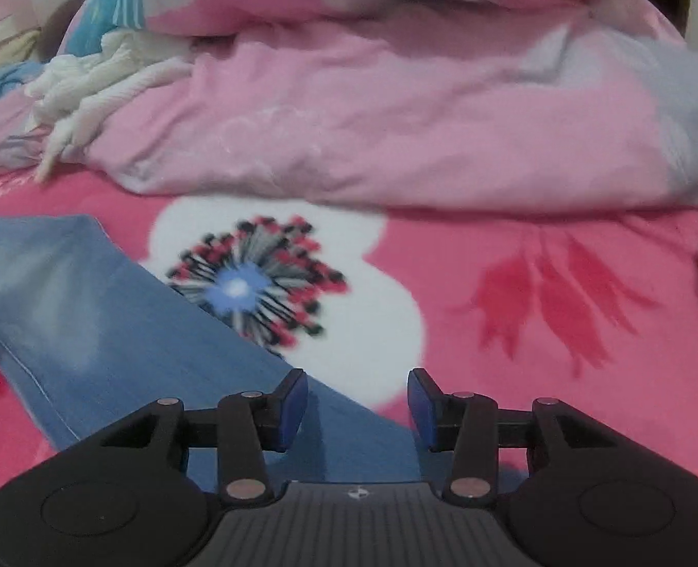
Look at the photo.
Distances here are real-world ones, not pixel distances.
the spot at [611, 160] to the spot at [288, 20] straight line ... 0.380 metres
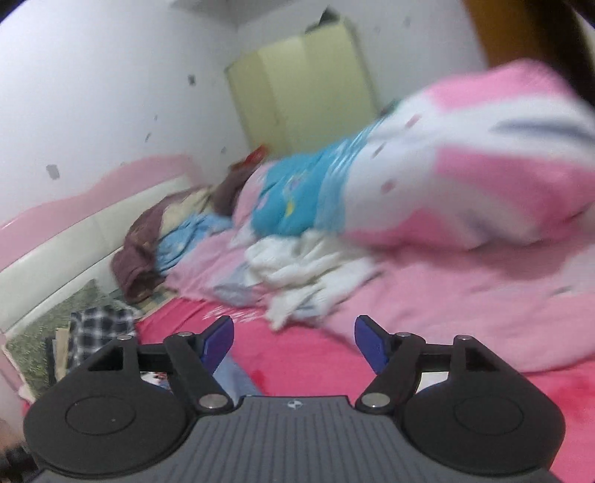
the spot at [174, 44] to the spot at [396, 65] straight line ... 1.697 metres
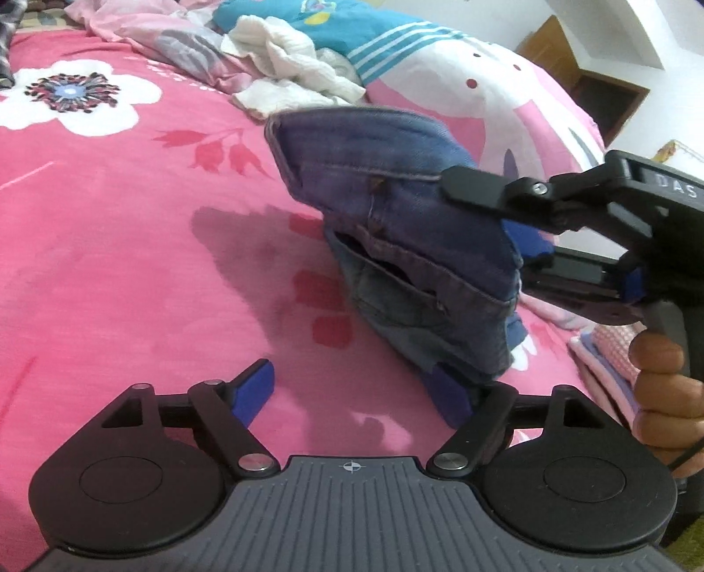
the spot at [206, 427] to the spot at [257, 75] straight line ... 0.559 metres
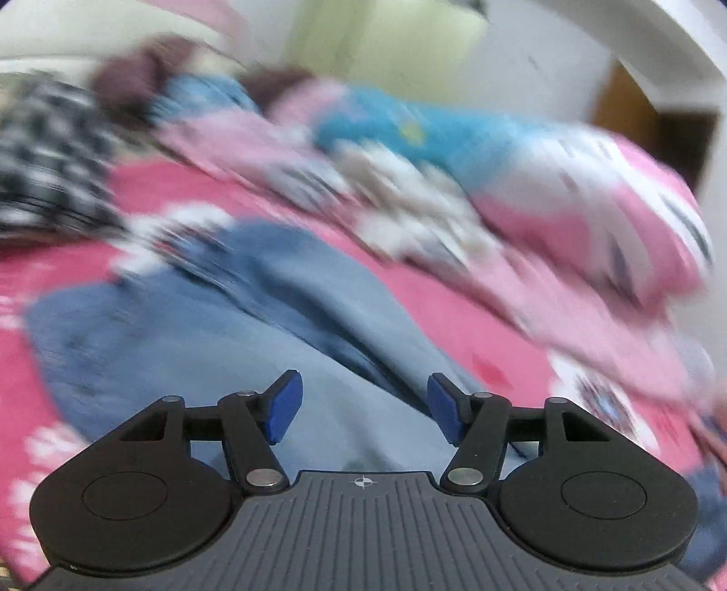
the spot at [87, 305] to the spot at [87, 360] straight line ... 0.057 metres
